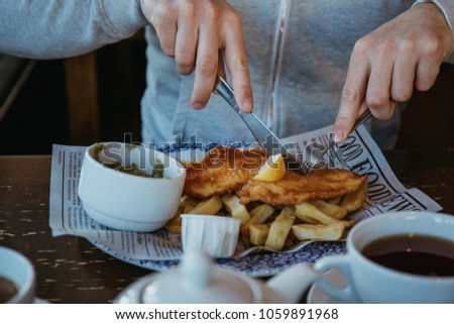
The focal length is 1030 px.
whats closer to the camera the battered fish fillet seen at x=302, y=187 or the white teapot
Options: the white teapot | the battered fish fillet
the white teapot
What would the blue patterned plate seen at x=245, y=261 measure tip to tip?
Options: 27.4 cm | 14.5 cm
27.4 cm
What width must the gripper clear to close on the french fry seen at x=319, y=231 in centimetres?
1.6 cm
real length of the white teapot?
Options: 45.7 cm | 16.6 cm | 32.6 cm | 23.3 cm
16.6 cm
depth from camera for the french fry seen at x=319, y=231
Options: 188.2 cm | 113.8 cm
113.8 cm
